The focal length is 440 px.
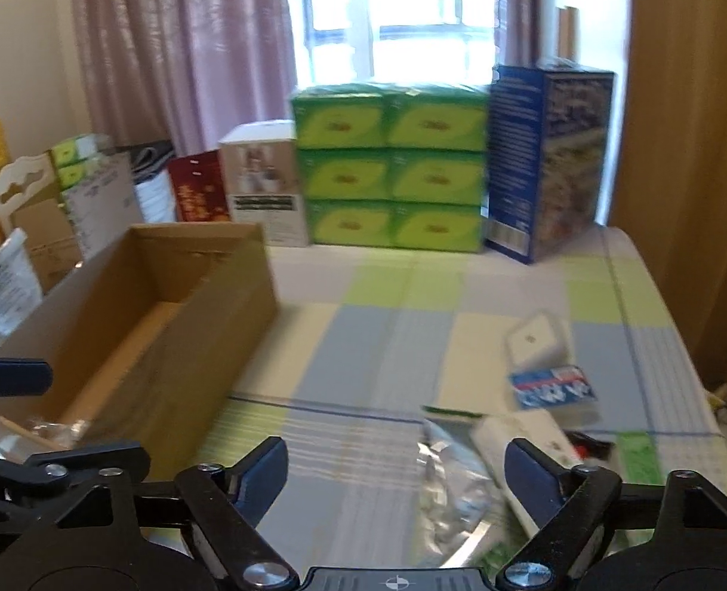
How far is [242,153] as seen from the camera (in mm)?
637

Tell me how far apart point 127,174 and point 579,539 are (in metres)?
1.590

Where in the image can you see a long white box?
(539, 431)

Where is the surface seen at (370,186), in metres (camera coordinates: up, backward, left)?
(0.156, -0.625, -0.009)

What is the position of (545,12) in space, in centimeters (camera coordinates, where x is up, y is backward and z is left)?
(89.6, -110.2, -53.7)

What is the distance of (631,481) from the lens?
25.7 cm

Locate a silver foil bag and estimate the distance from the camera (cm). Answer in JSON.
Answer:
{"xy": [452, 487], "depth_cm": 30.3}

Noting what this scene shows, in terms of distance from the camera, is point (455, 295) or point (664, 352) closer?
point (664, 352)

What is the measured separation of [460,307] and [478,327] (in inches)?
1.68

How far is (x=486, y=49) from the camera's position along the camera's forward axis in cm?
138.4

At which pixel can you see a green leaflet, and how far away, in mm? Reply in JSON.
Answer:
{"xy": [640, 457], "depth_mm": 275}

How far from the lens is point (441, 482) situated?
0.316 meters

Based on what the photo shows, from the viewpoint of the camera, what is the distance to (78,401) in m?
0.456

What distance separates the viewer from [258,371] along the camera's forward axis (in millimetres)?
484

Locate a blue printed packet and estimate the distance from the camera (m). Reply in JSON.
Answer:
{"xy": [553, 394], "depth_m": 0.374}

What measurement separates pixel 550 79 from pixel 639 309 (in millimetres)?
318

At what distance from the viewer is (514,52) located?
1222mm

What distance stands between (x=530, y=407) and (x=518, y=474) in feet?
0.931

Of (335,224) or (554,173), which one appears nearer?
(554,173)

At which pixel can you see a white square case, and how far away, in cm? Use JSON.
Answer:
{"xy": [535, 337], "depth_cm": 42.6}

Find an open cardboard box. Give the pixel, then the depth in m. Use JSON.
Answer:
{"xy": [189, 308], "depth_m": 0.376}

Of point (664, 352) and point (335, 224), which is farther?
point (335, 224)

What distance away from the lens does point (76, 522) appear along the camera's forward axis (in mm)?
65
